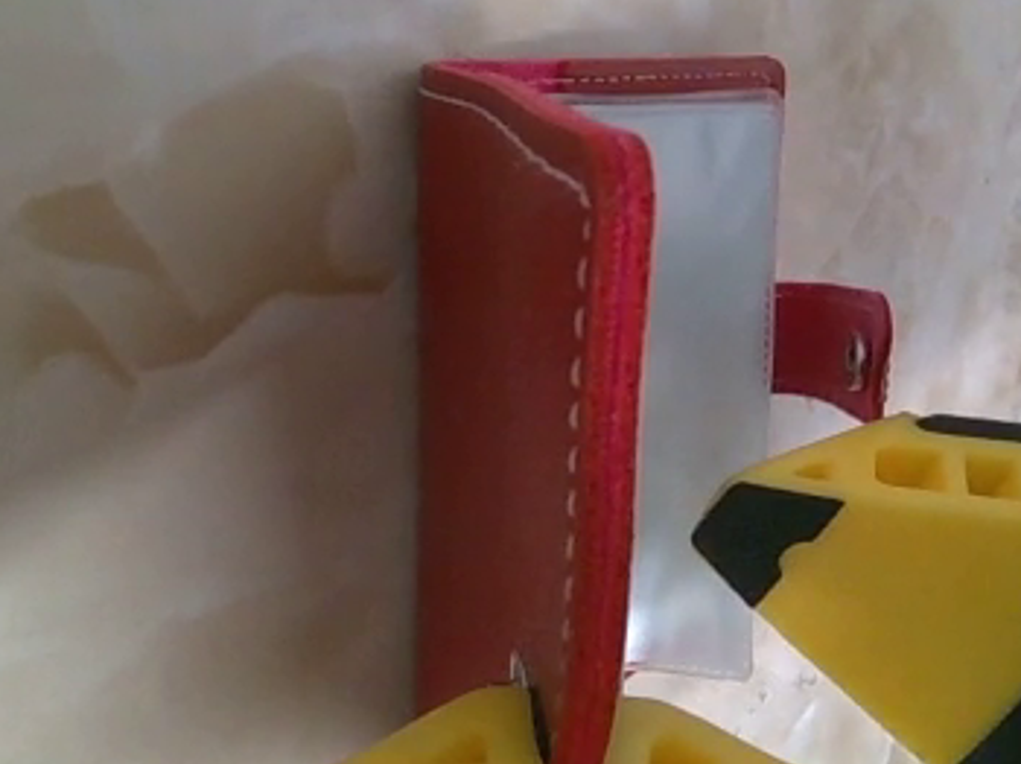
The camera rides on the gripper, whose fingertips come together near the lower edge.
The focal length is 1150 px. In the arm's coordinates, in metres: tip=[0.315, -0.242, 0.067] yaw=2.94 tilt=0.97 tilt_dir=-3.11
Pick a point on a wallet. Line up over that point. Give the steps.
Wallet: at (611, 330)
Spot straight below the gripper: (177, 588)
Offset right in the image ~ -0.003 m
Offset up in the image ~ 0.037 m
Image right, in the arm's axes = (cos(yaw), sin(yaw)) = (cos(2.94), sin(2.94)) = (-0.980, 0.200)
Image up, in the arm's axes = (-sin(yaw), cos(yaw)) = (-0.200, -0.980)
Move = offset right * image right + offset up * image up = -0.003 * (-0.980, 0.200) + 0.037 * (-0.200, -0.980) = (-0.004, -0.037) m
Goal = tip + move = (0.315, -0.242) + (-0.004, -0.037) = (0.311, -0.279) m
Distance to move = sqrt((-0.004)**2 + (-0.037)**2) = 0.037 m
Already lined up (within 0.02 m)? 0.037 >= 0.02, so no
